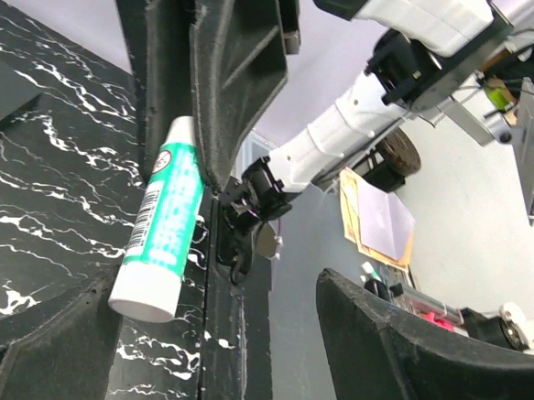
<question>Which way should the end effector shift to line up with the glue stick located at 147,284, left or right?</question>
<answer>Left</answer>
